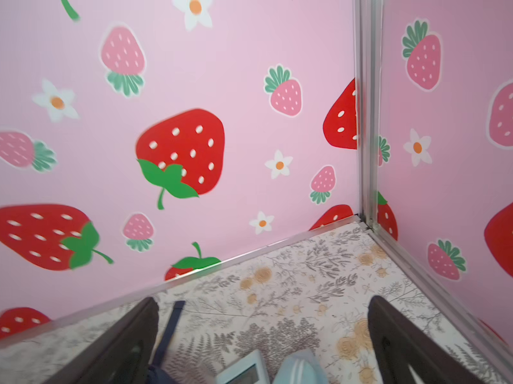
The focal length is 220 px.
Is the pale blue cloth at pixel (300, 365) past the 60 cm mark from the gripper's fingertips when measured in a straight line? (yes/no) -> No
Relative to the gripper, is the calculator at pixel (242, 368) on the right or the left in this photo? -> left
